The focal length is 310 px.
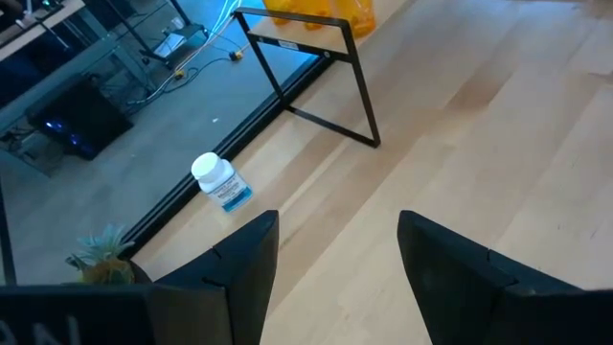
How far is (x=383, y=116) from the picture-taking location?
0.46 meters

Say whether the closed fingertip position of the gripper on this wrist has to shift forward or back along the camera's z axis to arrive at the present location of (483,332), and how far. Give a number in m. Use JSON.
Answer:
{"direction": "back", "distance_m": 0.049}

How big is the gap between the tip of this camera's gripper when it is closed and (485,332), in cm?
5.6

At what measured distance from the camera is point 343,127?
1.542ft

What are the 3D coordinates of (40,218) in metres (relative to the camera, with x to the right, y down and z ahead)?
(-1.995, 0.317, 2.275)

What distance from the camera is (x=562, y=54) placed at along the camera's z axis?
0.41 metres

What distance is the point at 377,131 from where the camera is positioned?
0.41 metres

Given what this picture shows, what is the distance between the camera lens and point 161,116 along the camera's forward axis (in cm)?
254.5

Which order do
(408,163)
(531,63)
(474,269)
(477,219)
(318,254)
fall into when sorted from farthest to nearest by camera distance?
(531,63), (408,163), (318,254), (477,219), (474,269)

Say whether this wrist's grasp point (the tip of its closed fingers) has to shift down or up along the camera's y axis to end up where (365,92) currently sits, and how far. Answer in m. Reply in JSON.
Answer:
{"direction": "up", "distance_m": 0.115}

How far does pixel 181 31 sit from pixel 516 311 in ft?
12.67

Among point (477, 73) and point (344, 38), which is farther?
point (477, 73)

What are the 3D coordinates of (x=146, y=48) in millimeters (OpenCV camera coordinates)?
(-1686, -1310, 3172)

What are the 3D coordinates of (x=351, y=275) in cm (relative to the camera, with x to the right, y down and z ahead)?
(4.6, 10.8, 33.4)

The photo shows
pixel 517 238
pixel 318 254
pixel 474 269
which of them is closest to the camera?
pixel 474 269

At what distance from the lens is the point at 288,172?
1.502 feet

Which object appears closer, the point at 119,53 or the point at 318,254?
the point at 318,254

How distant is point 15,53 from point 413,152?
3073 mm

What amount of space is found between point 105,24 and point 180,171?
177.2 centimetres

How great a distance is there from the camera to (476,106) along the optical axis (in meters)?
0.41

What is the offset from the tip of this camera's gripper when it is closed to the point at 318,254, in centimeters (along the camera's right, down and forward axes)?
(0.1, 7.3, 25.3)

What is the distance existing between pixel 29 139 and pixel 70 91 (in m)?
0.67

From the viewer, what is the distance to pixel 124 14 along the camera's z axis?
2933mm

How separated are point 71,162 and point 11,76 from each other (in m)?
0.74

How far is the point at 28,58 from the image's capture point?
7.610 feet

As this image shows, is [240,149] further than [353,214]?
Yes

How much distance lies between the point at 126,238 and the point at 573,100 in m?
0.63
